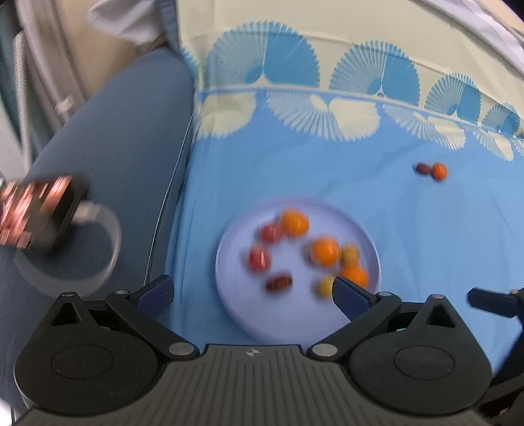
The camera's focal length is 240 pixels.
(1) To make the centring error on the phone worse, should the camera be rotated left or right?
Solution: right
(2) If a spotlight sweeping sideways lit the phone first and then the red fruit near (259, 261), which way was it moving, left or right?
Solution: right
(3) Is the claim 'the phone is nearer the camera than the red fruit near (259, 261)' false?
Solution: no
